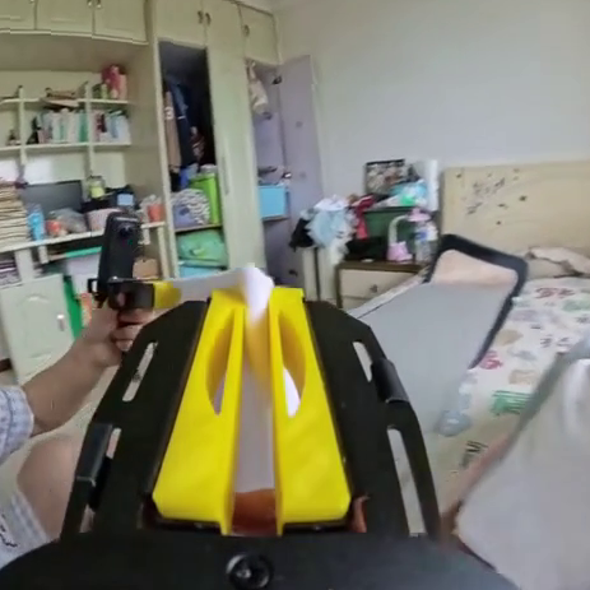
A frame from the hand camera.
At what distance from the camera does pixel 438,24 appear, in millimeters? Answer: 2139 millimeters
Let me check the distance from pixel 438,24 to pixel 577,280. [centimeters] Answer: 203 centimeters
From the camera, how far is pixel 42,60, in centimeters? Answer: 194 centimeters
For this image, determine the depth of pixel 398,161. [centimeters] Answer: 264 centimeters
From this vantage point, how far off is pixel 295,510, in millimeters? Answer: 58 millimeters
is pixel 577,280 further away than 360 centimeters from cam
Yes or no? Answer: no
